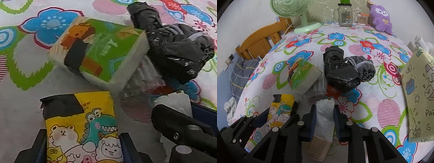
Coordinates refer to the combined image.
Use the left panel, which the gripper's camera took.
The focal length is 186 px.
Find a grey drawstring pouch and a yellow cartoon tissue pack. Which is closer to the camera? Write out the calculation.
Grey drawstring pouch: at (174, 46), depth: about 14.4 cm
Yellow cartoon tissue pack: at (84, 148), depth: about 10.0 cm
Comparison: 10.0 < 14.4
Answer: yellow cartoon tissue pack
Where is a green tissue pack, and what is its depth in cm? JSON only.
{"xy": [102, 55], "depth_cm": 13.4}
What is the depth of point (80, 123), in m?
0.109
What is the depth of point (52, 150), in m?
0.099
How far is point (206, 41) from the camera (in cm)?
16.4
